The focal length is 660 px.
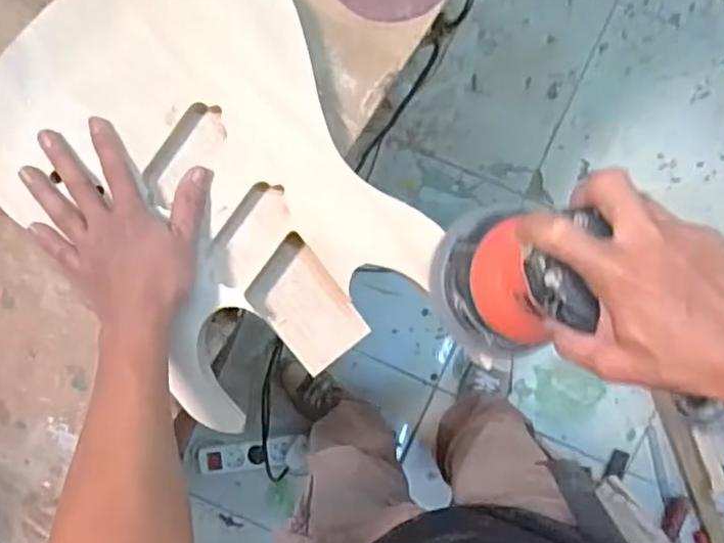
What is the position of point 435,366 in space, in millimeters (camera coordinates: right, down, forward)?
(131, 186, 1291)

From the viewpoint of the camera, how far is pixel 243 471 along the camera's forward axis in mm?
1247

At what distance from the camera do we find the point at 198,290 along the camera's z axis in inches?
20.54

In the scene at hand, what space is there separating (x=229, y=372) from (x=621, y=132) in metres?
0.863

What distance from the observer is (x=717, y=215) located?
4.401 feet

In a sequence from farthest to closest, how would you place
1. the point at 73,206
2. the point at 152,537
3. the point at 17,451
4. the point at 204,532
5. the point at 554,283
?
the point at 204,532
the point at 17,451
the point at 73,206
the point at 554,283
the point at 152,537

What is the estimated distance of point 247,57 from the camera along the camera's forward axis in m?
0.529

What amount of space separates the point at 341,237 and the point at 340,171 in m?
0.054

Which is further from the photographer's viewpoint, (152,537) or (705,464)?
(705,464)

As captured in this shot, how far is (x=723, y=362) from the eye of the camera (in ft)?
1.255

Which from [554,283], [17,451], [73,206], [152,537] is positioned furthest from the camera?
[17,451]

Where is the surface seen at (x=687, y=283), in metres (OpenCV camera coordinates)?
(0.173, 0.008, 0.391)

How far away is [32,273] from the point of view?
56.4 centimetres

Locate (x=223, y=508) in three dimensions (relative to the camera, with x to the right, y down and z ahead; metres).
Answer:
(-0.278, 0.470, 1.249)

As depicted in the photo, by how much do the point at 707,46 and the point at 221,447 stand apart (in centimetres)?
116.1

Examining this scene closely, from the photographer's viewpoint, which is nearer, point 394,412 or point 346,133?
point 346,133

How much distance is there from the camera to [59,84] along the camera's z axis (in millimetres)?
515

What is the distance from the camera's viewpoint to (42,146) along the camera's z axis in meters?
0.505

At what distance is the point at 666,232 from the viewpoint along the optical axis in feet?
1.328

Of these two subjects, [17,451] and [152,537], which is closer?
[152,537]

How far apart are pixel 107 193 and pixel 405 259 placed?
0.818ft

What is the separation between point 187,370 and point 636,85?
3.613 feet

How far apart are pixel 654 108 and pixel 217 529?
1.144m
